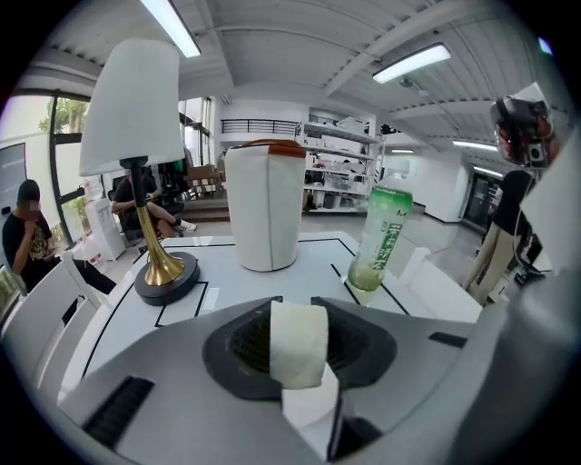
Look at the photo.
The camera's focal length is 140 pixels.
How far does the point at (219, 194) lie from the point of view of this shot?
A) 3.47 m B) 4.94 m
A)
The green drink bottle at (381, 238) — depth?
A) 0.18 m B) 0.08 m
A)
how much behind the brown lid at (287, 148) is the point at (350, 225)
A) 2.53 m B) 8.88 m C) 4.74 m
A)
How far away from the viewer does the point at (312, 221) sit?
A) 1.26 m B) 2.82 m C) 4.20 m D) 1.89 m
B)
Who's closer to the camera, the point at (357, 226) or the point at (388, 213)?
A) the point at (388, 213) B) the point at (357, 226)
A)
